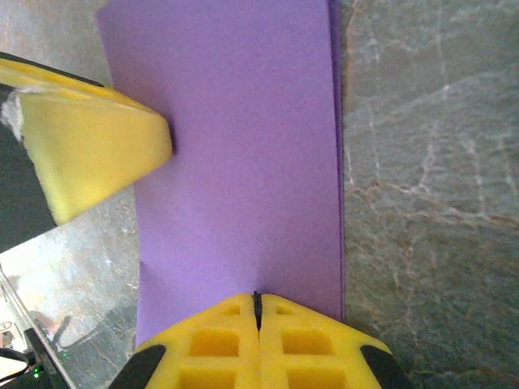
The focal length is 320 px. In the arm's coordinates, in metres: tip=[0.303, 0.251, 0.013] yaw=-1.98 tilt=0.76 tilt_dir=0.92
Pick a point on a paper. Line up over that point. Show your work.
Paper: at (235, 162)
Spot straight below the gripper: (265, 310)
Gap right in the picture ≈ -0.010 m
Gap up in the picture ≈ 0.043 m
Picture right, in the arm's axes = (cos(yaw), sin(yaw)) = (cos(-1.98), sin(-1.98)) = (-0.398, -0.917)
Picture up, in the arm's axes = (-sin(yaw), cos(yaw)) = (0.917, -0.398)
Move = gap right · picture right + gap up · picture up = -0.010 · (-0.398, -0.917) + 0.043 · (0.917, -0.398) = (0.043, -0.008) m
Target = tip + move = (0.303, 0.251) + (0.043, -0.008) = (0.346, 0.243) m
Distance to move = √(0.043² + (-0.008)²) = 0.044 m
Lined up already (within 0.02 m)? 0.044 ≥ 0.02, so no
